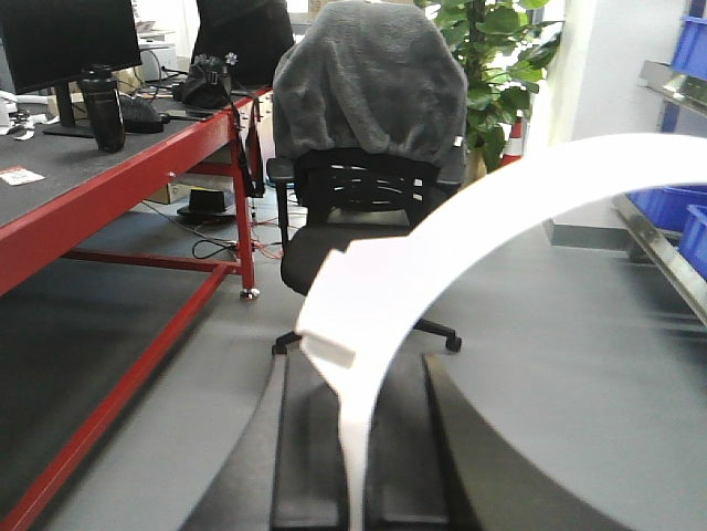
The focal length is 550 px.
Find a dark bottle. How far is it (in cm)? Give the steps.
Position in the image: (99, 83)
Edge pixels: (93, 67), (117, 150)
Apparent span = sqrt((117 - 93)^2 + (150 - 67)^2) = 86 px
True span: about 20.0 cm
Distance = focal length * true span / apparent span = 550 * 20.0 / 86 = 127.9 cm
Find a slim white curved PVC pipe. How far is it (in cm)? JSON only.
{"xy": [361, 306], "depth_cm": 9.1}
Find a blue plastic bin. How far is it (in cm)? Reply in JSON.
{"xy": [690, 52], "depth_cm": 173.9}
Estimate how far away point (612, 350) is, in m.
1.877
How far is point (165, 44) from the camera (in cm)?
227.6
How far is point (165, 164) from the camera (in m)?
1.451
